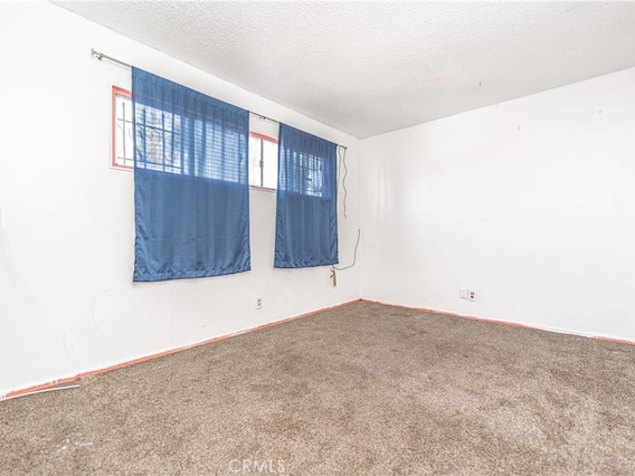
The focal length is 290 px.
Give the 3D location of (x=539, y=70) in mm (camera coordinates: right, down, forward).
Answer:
(1889, -1420, 2400)

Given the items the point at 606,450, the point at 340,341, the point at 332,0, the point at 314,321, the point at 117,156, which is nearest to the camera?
the point at 606,450

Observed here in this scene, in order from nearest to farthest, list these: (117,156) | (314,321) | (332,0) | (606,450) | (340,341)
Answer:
(606,450)
(332,0)
(117,156)
(340,341)
(314,321)

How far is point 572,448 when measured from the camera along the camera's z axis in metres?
1.16

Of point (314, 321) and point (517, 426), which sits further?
point (314, 321)

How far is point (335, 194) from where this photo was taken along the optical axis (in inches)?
145

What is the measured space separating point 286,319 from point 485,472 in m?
2.31

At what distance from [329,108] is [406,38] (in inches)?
51.3

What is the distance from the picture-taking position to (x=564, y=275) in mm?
2624

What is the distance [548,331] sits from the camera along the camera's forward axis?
2669 mm

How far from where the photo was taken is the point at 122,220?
2079 mm

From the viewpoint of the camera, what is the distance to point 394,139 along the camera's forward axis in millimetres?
3831

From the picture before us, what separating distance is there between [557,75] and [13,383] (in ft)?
14.6

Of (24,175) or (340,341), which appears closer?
(24,175)

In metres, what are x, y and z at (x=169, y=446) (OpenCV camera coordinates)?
(-0.61, 0.87, 1.23)

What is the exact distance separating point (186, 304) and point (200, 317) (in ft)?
0.59

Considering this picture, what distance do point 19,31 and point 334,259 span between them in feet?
10.2

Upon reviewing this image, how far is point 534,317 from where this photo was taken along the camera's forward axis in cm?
278

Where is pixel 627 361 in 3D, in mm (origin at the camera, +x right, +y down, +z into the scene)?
(2188, 869, 1968)

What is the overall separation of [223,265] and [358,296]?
2211 mm

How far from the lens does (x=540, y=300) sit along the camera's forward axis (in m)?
2.75

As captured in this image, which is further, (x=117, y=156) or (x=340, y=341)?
(x=340, y=341)

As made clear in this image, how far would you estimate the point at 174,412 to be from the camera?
1.47m
